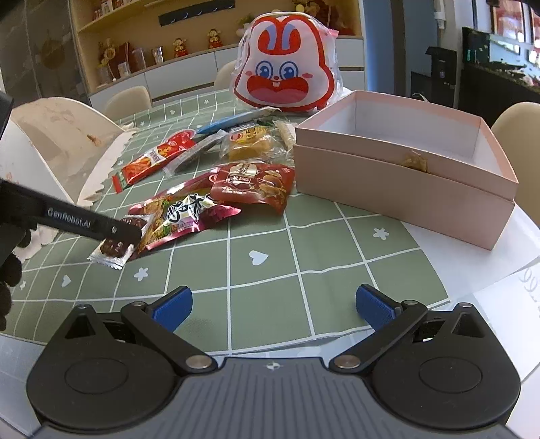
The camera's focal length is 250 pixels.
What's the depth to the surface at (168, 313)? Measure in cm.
9.9 centimeters
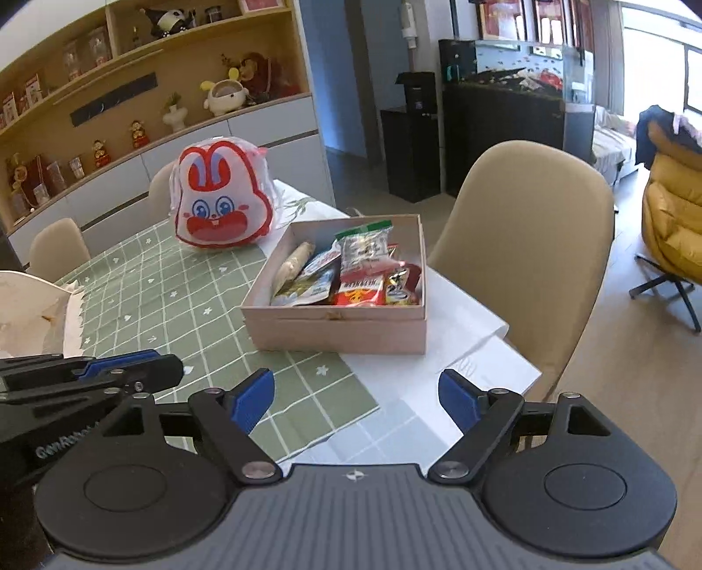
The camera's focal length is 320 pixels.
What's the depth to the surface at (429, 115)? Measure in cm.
207.6 centimeters
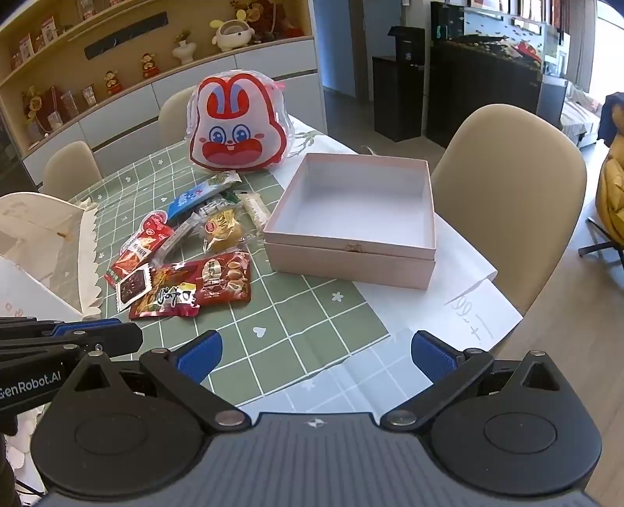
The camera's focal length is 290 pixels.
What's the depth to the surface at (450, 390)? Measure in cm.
6.4 centimeters
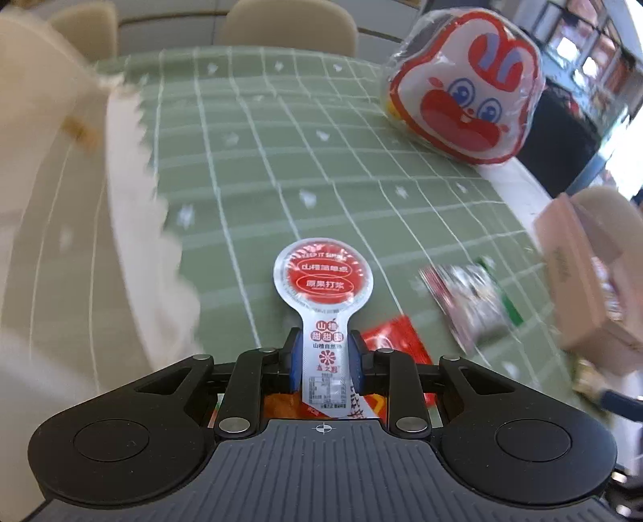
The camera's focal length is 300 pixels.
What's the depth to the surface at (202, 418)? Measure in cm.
7.4 centimeters
